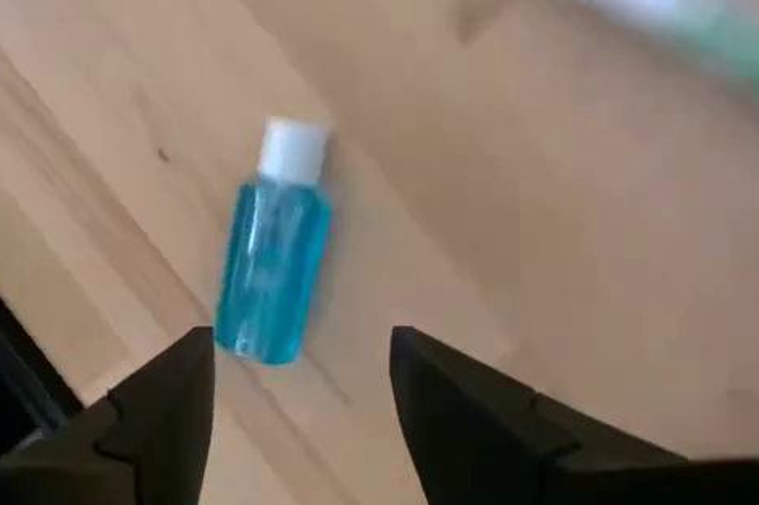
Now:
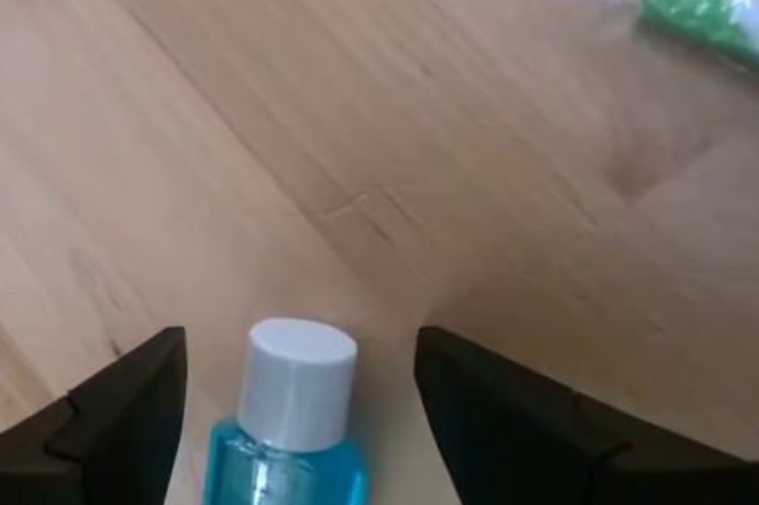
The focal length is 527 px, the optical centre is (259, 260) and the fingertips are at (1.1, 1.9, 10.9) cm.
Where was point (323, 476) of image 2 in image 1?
[305, 211]
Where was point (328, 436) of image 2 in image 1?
[309, 177]
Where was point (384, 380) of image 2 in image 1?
[343, 160]
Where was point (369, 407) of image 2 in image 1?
[335, 181]
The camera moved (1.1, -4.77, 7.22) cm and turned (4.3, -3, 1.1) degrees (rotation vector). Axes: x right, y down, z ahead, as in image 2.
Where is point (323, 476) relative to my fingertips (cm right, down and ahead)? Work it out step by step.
In image 1: (305, 211)
Lens distortion: small
Without the rotation = (305, 211) rotated by (-4.3, 3, -1.1) degrees = (332, 249)
Shift in y = 249 − 476 = -227 px
Pixels from centre = 249 − 260 = -11 px
Depth = (focal length × move down − pixels from centre × move ahead) ÷ shift = (527 × (-4.77) − (-11) × 7.22) ÷ (-227) = (-2513.79 − (-79.42)) ÷ (-227) = -2434.37 ÷ (-227) = 10.7 cm
Right of the camera = (x − centre x) × depth ÷ focal length = (323 − 259) × 10.7 ÷ 527 = 1.3 cm
Down from the camera = (y − centre y) × depth ÷ focal length = (476 − 260) × 10.7 ÷ 527 = 4.4 cm
Offset = (right, down, depth) − fingertips = (1.3, 4.4, 10.7) − (1.1, 1.9, 10.9) = (0.2, 2.5, -0.2) cm
Between the fingers? no
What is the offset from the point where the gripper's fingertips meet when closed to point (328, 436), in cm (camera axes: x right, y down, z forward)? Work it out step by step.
In image 1: (309, 177)
Lens distortion: small
Without the rotation = (309, 177) rotated by (-4.3, 3, -1.1) degrees = (335, 216)
Shift in y = 216 − 436 = -220 px
Pixels from centre = 216 − 260 = -44 px
Depth = (focal length × move down − pixels from centre × move ahead) ÷ shift = (527 × (-4.77) − (-44) × 7.22) ÷ (-220) = (-2513.79 − (-317.68)) ÷ (-220) = -2196.11 ÷ (-220) = 10.0 cm
Right of the camera = (x − centre x) × depth ÷ focal length = (328 − 259) × 10.0 ÷ 527 = 1.3 cm
Down from the camera = (y − centre y) × depth ÷ focal length = (436 − 260) × 10.0 ÷ 527 = 3.3 cm
Offset = (right, down, depth) − fingertips = (1.3, 3.3, 10.0) − (1.1, 1.9, 10.9) = (0.2, 1.4, -0.9) cm
Between the fingers? maybe
